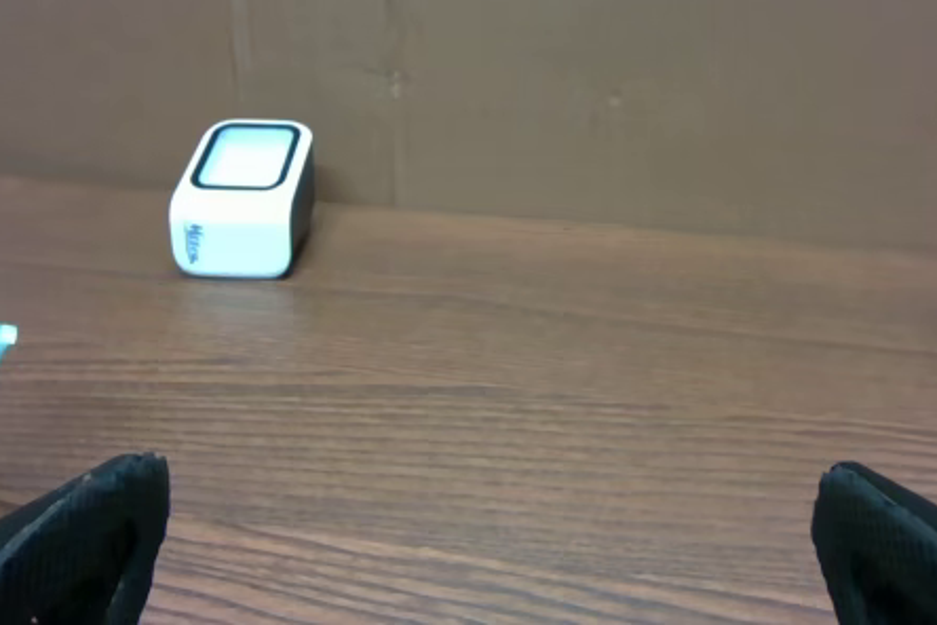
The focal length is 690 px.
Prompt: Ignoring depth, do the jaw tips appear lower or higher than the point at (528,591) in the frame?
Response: higher

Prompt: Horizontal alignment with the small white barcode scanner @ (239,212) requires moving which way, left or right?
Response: left

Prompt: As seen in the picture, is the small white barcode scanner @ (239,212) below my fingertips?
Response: no

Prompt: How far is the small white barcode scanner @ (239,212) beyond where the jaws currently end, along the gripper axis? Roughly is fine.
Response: ~38 cm

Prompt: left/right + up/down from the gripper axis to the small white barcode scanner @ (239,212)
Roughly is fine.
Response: left 18 cm, down 11 cm

